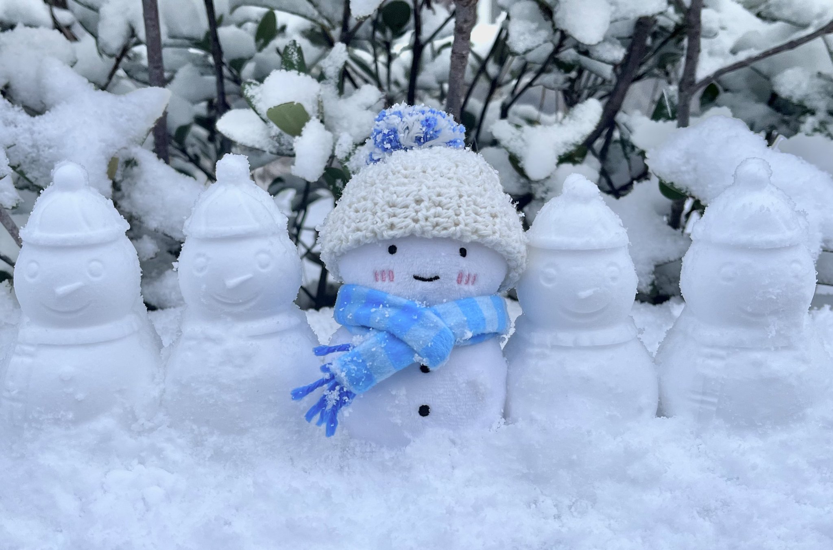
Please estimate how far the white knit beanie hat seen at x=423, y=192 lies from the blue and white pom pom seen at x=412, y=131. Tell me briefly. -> 40 mm
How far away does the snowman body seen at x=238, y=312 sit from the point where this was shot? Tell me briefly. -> About 520 mm from the camera.
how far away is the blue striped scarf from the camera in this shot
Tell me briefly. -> Around 501 mm.
